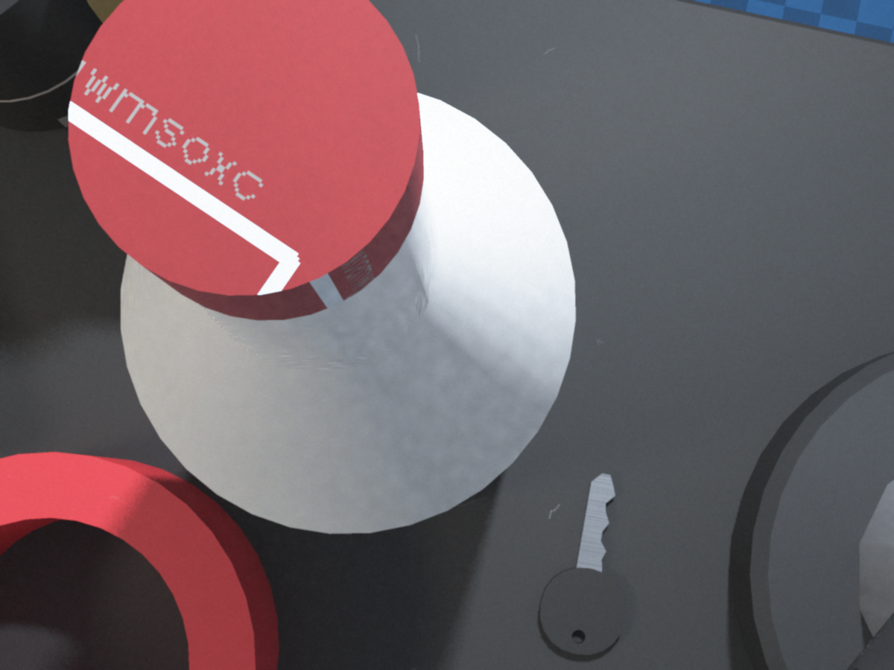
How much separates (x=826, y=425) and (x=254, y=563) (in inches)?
6.48

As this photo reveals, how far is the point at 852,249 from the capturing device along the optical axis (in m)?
0.422

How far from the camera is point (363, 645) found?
41.0 cm

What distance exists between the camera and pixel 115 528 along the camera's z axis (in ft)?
1.203

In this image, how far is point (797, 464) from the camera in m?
0.380

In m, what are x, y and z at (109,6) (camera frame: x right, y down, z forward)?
(-0.077, -0.075, 0.320)

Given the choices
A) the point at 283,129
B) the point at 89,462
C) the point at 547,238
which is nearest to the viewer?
the point at 283,129

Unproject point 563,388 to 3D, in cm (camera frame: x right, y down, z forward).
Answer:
(3.5, 1.6, 41.8)

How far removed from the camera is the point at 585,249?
42.3cm

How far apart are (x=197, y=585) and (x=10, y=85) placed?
0.468ft

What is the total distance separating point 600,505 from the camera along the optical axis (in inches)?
16.19

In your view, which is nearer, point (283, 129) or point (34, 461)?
point (283, 129)

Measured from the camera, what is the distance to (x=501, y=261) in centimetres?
20.3

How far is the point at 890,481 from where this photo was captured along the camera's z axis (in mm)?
380

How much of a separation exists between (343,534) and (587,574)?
73mm

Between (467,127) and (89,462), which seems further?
(89,462)

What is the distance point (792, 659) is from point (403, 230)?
11.00 inches

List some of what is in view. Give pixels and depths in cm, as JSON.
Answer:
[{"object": "key", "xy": [585, 586], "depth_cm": 40.8}]
